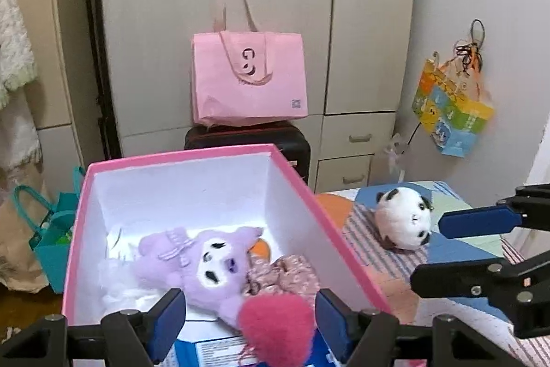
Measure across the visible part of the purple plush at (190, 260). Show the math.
Real span: about 10.1 cm
Endpoints: (138, 246), (246, 276)
Apparent span = sqrt((246 - 138)^2 + (276 - 246)^2) = 112 px
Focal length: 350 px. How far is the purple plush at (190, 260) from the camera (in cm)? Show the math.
Distance = focal length * real span / apparent span = 350 * 10.1 / 112 = 31.6 cm
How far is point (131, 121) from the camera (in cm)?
100.4
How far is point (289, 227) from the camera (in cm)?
36.1
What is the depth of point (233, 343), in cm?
28.1
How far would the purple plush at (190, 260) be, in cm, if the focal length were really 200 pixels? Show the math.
Distance = focal length * real span / apparent span = 200 * 10.1 / 112 = 18.0 cm
